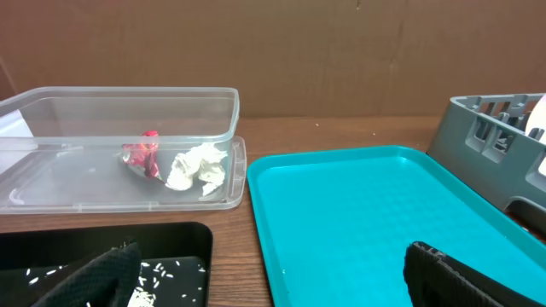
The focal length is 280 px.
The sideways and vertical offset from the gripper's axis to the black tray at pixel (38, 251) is 22.5 cm to the left and 12.7 cm down.
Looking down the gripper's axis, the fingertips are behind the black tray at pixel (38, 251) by 12.4 cm.
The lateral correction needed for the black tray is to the left.
